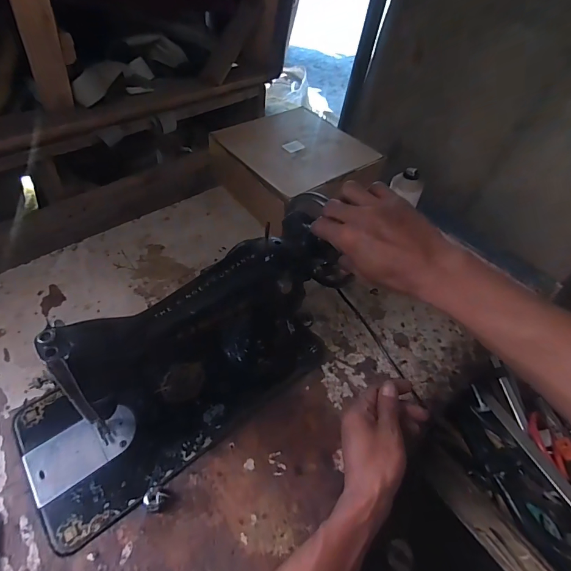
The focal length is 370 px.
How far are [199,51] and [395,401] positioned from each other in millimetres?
815

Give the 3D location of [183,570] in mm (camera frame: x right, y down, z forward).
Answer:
(-101, 276, 385)

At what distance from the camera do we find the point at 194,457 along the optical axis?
449 mm

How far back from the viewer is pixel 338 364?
539mm

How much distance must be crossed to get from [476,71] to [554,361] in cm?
63.0

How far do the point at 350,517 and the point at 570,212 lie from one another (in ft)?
2.082

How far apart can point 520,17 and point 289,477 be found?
2.510 ft

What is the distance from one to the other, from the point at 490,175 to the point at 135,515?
78.9cm

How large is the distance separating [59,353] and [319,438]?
0.313 meters

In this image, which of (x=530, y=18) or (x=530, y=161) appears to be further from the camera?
(x=530, y=161)

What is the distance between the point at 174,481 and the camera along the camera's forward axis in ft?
1.414

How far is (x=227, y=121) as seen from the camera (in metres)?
0.864

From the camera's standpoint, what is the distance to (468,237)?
2.579ft

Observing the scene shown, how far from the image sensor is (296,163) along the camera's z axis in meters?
0.664

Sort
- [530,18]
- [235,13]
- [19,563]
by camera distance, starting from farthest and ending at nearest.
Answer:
[235,13] → [530,18] → [19,563]

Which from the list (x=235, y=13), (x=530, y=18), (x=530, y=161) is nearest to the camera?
(x=530, y=18)

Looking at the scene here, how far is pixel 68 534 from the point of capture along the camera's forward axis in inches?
15.36

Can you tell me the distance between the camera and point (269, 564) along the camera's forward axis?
0.393 metres

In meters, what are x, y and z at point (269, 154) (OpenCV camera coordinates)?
(-0.031, -0.257, 0.683)

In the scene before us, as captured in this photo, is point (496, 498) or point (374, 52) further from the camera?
point (374, 52)

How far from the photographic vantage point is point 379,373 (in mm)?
538

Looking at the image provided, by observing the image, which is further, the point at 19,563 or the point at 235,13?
the point at 235,13

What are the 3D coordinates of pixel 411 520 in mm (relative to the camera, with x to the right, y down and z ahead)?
(341, 631, 1078)
